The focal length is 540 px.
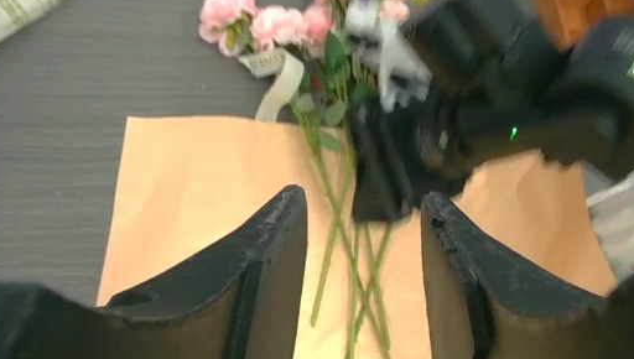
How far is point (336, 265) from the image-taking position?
57.1 centimetres

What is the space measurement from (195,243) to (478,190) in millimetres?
319

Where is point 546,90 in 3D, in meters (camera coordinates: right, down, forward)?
(0.126, -0.048, 0.279)

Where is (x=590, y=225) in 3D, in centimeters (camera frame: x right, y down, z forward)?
(24.6, 4.2, 46.4)

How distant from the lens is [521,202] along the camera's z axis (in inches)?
22.69

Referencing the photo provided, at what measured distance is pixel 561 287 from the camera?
77mm

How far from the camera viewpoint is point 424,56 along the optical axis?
316mm

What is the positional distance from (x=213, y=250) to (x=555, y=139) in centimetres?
23.0

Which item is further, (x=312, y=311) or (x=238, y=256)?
(x=312, y=311)

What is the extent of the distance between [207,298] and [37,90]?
1.953 ft

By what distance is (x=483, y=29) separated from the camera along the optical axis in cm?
28.7

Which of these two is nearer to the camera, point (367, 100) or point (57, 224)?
point (367, 100)

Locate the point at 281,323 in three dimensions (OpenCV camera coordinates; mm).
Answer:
(-7, 28, 109)

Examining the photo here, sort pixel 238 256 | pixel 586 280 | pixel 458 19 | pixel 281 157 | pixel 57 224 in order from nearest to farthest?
pixel 238 256 → pixel 458 19 → pixel 586 280 → pixel 57 224 → pixel 281 157

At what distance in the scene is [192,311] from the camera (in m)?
0.06

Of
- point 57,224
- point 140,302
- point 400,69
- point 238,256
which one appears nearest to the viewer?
point 140,302

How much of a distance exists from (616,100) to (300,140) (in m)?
0.40

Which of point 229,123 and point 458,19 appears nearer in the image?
point 458,19

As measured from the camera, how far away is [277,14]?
59.8 centimetres

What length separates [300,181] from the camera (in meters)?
0.60

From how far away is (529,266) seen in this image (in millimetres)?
87

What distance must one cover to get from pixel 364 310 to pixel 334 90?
0.25 metres

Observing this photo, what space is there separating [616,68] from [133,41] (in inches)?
21.03
